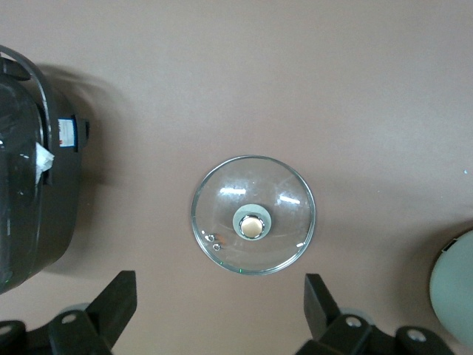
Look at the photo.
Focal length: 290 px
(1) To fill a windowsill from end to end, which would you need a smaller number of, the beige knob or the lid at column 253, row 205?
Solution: the lid
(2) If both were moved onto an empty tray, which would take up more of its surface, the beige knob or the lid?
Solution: the lid
